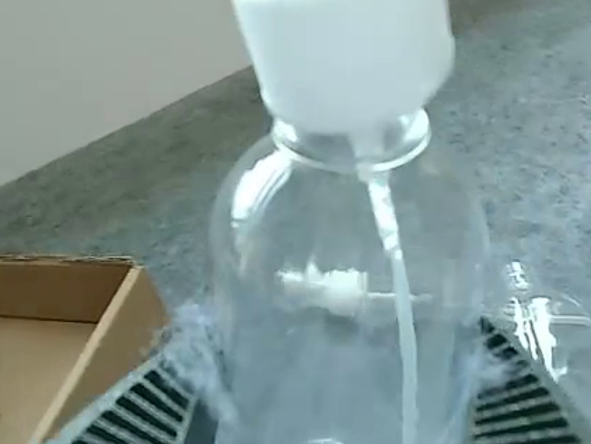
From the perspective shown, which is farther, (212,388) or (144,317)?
(144,317)

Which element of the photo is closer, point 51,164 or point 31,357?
point 31,357

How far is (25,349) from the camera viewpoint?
29.8cm

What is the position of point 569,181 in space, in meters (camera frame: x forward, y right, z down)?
(0.297, 0.125, -0.018)

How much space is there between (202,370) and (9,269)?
0.216 meters

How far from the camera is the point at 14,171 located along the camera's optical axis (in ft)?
1.440

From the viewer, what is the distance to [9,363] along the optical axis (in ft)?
0.964

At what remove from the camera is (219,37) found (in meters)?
0.465

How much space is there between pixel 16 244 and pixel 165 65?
167 mm

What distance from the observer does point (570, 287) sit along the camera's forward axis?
25.1 cm

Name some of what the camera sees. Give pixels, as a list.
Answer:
- clear bottle (346, 321)

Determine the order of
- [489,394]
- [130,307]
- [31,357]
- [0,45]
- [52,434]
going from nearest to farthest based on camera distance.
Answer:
1. [489,394]
2. [52,434]
3. [130,307]
4. [31,357]
5. [0,45]

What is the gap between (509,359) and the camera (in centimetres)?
10.4

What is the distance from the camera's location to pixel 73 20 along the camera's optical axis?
412mm

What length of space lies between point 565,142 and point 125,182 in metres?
0.255

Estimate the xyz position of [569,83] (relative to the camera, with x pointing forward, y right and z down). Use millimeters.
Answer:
(358, 150, -76)

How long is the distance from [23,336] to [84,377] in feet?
0.327

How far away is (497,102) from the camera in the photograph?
1.185ft
